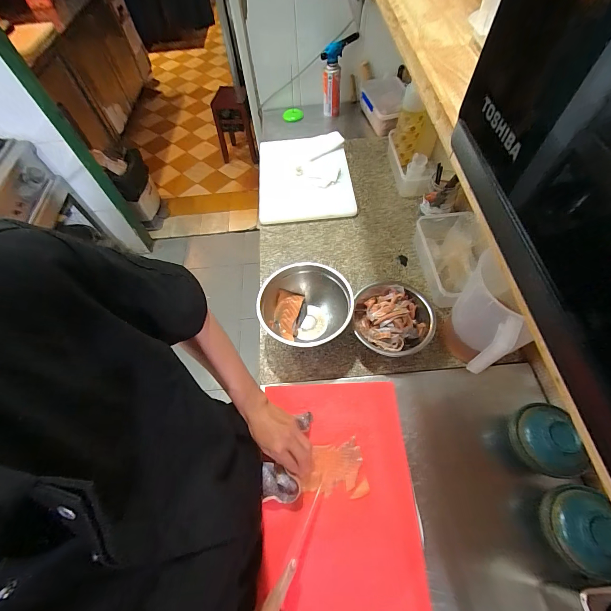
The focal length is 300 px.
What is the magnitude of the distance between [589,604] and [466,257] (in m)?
0.66

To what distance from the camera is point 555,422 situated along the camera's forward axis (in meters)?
0.53

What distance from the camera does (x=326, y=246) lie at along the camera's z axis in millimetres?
895

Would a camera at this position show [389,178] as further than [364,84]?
No

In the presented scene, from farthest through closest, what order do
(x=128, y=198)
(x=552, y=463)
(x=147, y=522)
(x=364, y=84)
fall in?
(x=128, y=198) → (x=364, y=84) → (x=552, y=463) → (x=147, y=522)

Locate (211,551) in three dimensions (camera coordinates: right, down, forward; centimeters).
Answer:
(-10.1, 26.6, 32.8)

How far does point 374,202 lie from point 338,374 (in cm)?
59.1

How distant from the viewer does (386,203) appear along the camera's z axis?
0.98 meters

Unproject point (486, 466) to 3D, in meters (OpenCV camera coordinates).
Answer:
(0.402, 0.358, 0.673)

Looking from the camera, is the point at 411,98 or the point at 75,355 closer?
the point at 75,355

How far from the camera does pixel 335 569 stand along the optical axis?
0.51 metres

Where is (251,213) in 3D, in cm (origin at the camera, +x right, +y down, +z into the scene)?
(-42.0, -72.5, 237.4)

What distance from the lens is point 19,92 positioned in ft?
4.52

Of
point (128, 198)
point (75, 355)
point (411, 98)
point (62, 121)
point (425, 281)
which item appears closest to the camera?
point (75, 355)

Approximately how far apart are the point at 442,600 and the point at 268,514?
31.4cm

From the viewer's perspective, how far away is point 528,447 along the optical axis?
1.794 ft

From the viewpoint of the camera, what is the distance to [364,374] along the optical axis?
0.69 metres

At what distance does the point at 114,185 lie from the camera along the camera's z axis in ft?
6.86

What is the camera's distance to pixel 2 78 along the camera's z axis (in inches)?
52.35

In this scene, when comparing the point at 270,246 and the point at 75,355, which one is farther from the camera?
the point at 270,246

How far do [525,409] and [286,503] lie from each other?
0.48 metres

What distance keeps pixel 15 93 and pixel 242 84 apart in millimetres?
1430

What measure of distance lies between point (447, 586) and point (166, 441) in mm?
534
